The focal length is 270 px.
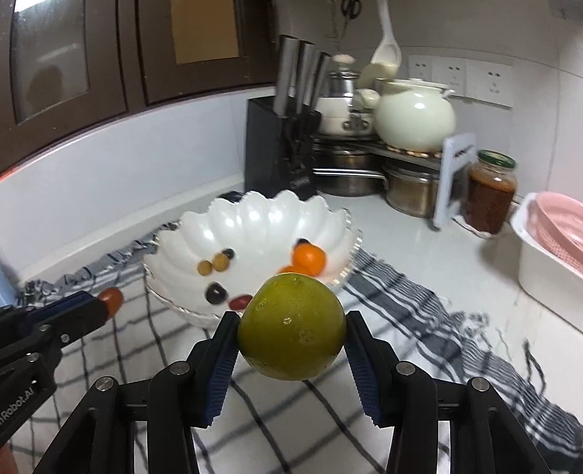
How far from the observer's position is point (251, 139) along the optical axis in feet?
1.580

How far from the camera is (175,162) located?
502 mm

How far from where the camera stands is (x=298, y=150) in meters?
0.446

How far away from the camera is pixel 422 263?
1.205 ft

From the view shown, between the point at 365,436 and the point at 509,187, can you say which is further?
the point at 509,187

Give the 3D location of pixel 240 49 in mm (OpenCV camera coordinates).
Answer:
(-127, -471, 542)

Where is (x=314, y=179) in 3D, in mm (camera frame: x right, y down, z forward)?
(44, -111, 509)

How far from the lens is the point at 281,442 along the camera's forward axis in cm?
17.8

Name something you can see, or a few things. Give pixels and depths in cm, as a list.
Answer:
- red date (111, 299): 13.9 cm
- big round green fruit (291, 326): 9.5 cm

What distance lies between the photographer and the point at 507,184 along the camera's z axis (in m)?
0.348

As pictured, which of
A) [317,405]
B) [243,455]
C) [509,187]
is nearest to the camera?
[243,455]

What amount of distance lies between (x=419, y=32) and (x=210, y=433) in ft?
2.555

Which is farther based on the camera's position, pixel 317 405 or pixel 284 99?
pixel 284 99

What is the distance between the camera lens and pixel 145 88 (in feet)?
1.469

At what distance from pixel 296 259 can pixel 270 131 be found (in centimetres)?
22.8

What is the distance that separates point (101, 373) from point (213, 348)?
27.7cm

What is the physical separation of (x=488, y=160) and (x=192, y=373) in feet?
1.657

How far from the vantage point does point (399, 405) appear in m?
0.063
